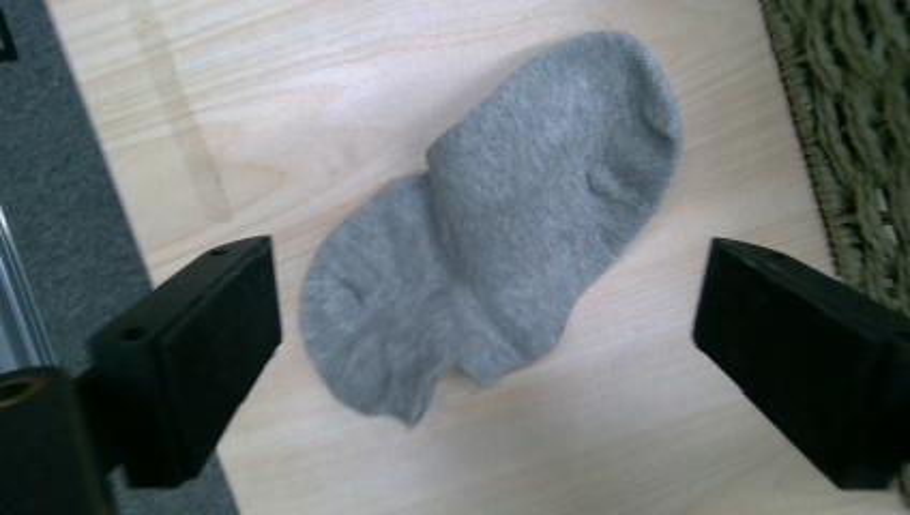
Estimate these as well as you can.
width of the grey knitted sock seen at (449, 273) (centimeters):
7.4
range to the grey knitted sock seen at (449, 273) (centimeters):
16.0
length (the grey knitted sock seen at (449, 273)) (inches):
6.0
